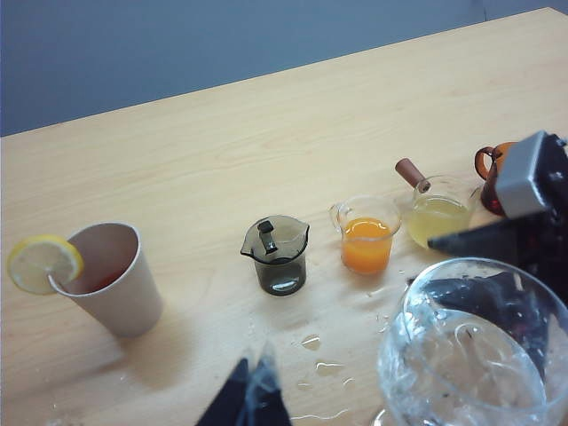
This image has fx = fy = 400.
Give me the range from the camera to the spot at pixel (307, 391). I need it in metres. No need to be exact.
From the viewpoint of this photo, the spot at pixel (307, 391) is 0.34 metres away.
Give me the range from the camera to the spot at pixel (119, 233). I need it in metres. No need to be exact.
From the viewpoint of this photo, the spot at pixel (119, 233) is 0.36 metres away.
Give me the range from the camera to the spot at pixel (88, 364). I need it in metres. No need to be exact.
From the viewpoint of this photo, the spot at pixel (88, 364) is 0.37 metres away.
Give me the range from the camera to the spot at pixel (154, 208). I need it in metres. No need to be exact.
From the viewpoint of this photo, the spot at pixel (154, 208) is 0.50 metres away.
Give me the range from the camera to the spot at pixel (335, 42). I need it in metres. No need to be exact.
From the viewpoint of this photo, the spot at pixel (335, 42) is 1.03 metres away.
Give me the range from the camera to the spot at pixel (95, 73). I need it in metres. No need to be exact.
From the viewpoint of this photo, the spot at pixel (95, 73) is 0.93 metres away.
